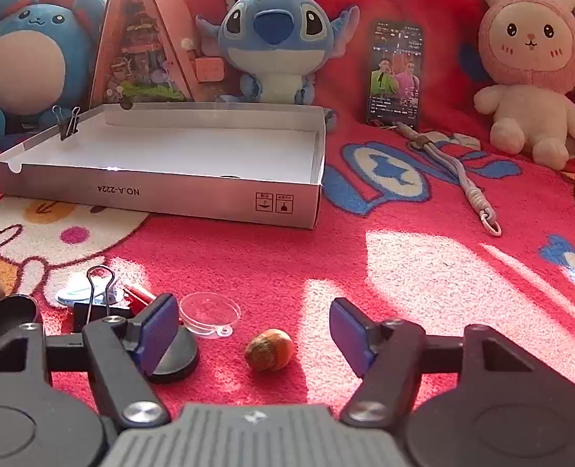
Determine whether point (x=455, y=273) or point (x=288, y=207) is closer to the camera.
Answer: point (x=455, y=273)
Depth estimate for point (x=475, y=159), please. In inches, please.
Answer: 15.8
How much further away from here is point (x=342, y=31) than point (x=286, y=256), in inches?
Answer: 8.9
